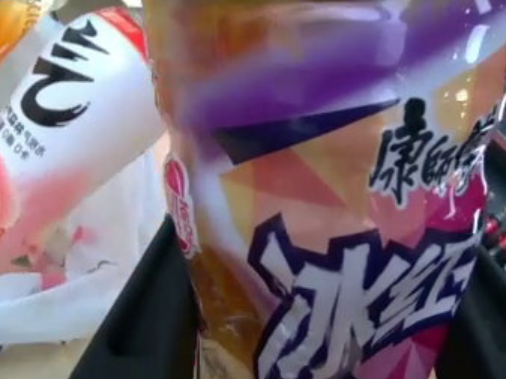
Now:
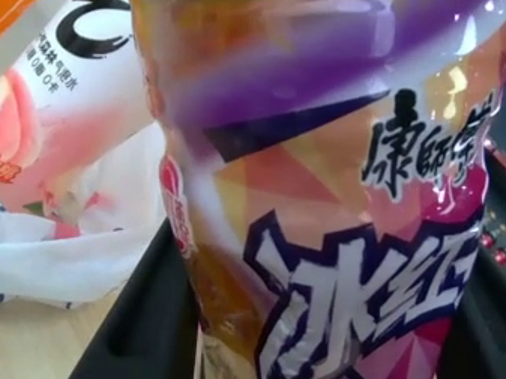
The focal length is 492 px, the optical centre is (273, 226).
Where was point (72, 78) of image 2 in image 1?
[41, 146]
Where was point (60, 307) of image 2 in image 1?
[56, 344]
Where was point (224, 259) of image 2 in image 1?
on the gripper
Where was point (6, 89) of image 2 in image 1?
out of view
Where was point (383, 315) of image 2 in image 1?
on the gripper
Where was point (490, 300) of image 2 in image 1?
on the gripper
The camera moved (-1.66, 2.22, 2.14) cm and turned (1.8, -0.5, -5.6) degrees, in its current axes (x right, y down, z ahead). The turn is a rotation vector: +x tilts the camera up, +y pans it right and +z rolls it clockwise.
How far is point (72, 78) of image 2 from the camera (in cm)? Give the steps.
In image 1: (41, 146)
Lens distortion: small
With the camera's turn undone = (41, 146) rotated by (-1.8, 0.5, 5.6) degrees = (55, 140)
Parallax in y = 140 - 78 = 62 px
Pixels from centre = 140 - 226 = -86 px
Depth = (focal length * move down - pixels from centre * move ahead) / parallax = (492 * 2.22 - (-86) * 2.14) / 62 = (1092.24 - (-184.04)) / 62 = 1276.28 / 62 = 20.6 cm
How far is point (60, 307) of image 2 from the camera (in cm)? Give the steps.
In image 1: (56, 344)
Lens distortion: small
With the camera's turn undone = (56, 344) rotated by (-1.8, 0.5, 5.6) degrees = (48, 338)
Parallax in y = 338 - 307 = 31 px
Pixels from centre = 338 - 226 = 112 px
Depth = (focal length * move down - pixels from centre * move ahead) / parallax = (492 * 2.22 - 112 * 2.14) / 31 = (1092.24 - 239.68) / 31 = 852.56 / 31 = 27.5 cm
